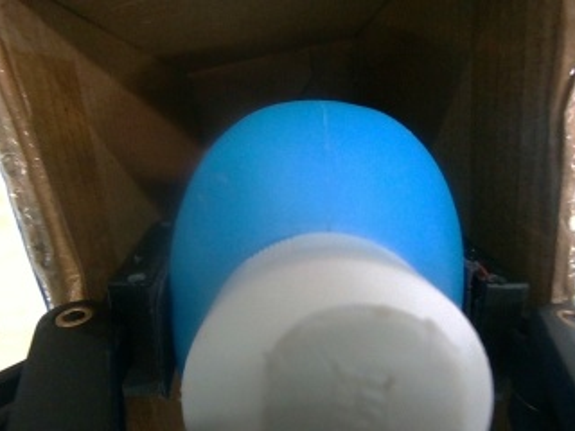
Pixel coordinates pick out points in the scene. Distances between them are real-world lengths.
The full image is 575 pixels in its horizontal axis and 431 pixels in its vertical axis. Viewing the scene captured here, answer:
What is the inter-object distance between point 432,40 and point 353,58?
0.108 m

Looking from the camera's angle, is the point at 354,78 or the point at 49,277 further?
the point at 354,78

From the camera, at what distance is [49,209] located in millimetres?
71

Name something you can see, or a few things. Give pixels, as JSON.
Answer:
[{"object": "blue bottle", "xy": [318, 205]}]

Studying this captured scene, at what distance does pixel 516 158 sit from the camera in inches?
3.18

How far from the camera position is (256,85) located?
0.735ft

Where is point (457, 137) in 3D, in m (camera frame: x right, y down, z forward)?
(0.041, -0.019, 0.098)

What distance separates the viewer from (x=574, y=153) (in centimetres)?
6.8

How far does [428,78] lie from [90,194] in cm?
9.9

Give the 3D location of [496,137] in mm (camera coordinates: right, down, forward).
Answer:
(45, -17, 86)

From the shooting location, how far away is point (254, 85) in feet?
0.735

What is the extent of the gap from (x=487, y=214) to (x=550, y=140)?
1.7cm

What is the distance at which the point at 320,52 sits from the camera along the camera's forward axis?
0.219 metres

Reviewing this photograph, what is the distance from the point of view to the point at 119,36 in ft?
0.386

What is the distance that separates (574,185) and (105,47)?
0.376 feet

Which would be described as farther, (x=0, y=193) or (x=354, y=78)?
(x=0, y=193)

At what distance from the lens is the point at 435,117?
11.9cm
